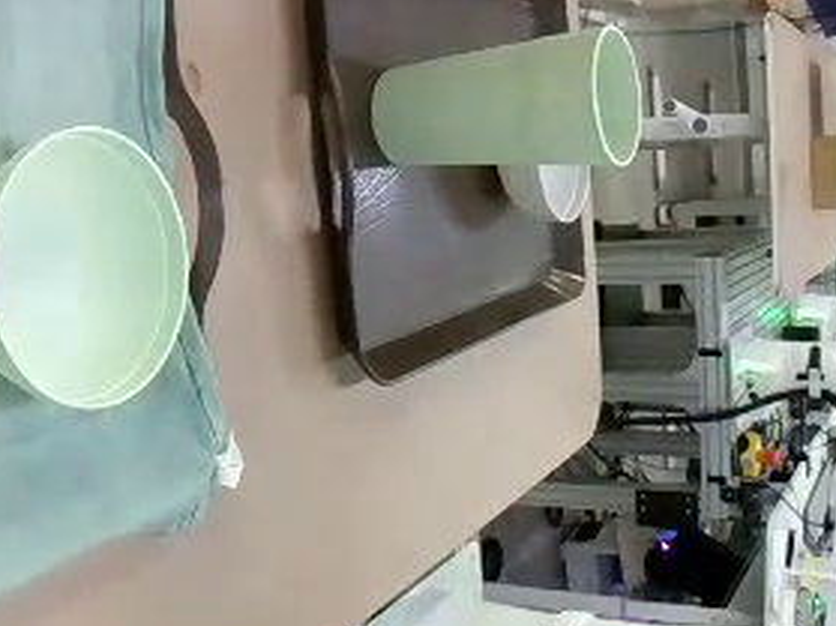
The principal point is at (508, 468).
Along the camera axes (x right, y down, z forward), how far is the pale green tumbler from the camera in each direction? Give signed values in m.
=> (0.024, -0.217, 0.615)
